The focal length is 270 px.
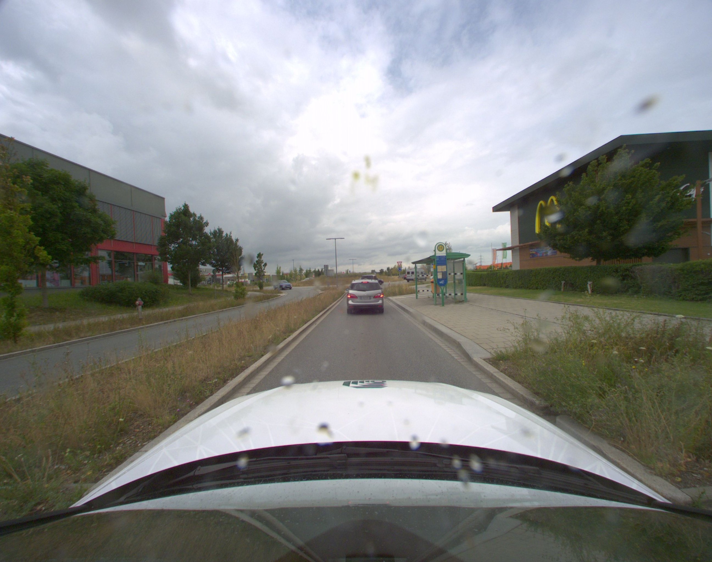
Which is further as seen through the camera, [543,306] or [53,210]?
[53,210]

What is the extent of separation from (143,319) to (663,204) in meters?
22.4

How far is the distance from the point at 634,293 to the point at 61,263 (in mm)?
29509

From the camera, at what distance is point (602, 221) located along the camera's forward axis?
12.1 m

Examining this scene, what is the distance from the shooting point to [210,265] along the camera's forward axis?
109ft

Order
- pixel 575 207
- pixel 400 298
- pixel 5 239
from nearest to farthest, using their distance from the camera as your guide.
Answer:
pixel 5 239
pixel 575 207
pixel 400 298

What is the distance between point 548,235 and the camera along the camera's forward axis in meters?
14.6

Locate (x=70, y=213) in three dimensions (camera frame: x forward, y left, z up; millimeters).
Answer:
(14283, 15591, 3466)

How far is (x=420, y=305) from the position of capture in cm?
1347

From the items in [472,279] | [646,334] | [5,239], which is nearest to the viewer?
[646,334]

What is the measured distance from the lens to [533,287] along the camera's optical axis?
17.8 meters

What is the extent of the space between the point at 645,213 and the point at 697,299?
13.5ft

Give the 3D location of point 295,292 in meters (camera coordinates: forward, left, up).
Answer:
(36.63, 9.05, -1.75)

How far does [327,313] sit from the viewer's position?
12759mm

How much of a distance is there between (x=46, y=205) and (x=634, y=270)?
27417 millimetres

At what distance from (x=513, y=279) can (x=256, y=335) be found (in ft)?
64.2

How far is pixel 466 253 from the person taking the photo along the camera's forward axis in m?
12.9

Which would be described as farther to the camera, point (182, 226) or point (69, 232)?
point (182, 226)

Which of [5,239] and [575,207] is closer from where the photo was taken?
[5,239]

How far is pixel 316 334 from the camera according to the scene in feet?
25.4

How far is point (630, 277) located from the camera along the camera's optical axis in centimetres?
1148

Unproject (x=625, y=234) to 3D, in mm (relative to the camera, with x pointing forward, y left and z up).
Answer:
(11619, -11547, 1922)

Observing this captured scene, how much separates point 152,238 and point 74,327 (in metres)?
27.0
